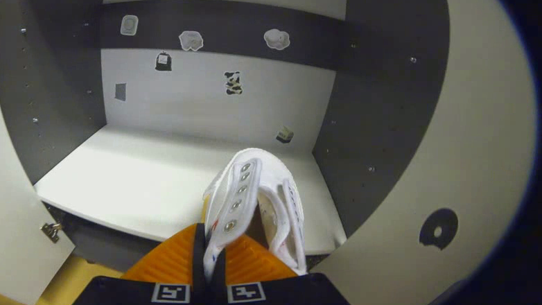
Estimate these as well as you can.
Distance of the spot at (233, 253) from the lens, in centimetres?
Approx. 10.6 cm
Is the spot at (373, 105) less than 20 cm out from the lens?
No
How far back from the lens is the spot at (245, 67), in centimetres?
Approx. 40.3 cm
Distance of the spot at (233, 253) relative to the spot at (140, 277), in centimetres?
Approx. 4.9 cm
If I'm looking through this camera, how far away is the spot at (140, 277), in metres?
Approx. 0.071 m
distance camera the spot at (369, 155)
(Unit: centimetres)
Approx. 29.7 cm
